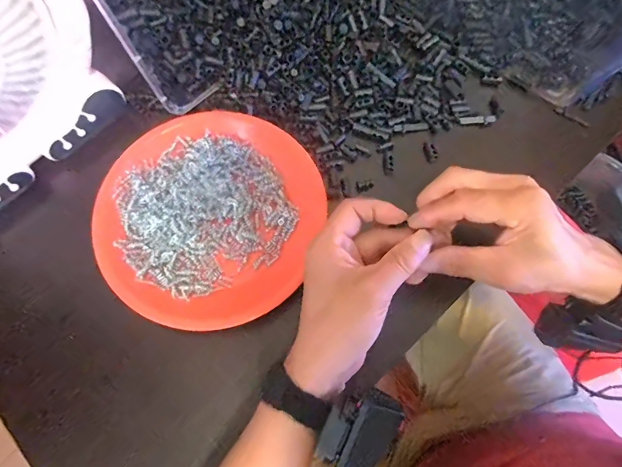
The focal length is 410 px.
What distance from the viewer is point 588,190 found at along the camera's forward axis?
2.139 ft

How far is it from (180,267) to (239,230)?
0.06m

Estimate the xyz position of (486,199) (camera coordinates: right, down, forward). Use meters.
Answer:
(0.120, -0.023, 0.279)

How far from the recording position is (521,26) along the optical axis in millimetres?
426

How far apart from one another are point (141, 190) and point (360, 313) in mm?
224

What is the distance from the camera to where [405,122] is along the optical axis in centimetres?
40.3

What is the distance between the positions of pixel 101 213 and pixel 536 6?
18.73 inches

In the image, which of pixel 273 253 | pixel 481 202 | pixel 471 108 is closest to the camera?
pixel 481 202

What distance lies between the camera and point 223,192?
0.37 m

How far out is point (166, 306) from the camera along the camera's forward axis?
334 millimetres

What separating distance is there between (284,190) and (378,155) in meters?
0.10

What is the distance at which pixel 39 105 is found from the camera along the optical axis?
13.89 inches

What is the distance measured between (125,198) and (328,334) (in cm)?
21.8

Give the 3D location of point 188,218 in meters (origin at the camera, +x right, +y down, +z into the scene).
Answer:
(-0.109, -0.013, 0.364)

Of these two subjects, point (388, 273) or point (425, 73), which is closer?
point (388, 273)

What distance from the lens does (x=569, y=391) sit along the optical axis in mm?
480

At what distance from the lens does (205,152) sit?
1.246 ft

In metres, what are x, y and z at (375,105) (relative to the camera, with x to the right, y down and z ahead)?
(0.064, -0.127, 0.404)

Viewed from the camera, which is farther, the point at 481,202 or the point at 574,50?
the point at 574,50

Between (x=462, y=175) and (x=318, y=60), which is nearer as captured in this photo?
(x=462, y=175)

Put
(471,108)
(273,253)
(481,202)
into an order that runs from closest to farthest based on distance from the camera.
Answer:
(481,202), (273,253), (471,108)

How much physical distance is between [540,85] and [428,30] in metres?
0.13

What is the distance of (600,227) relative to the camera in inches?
25.65
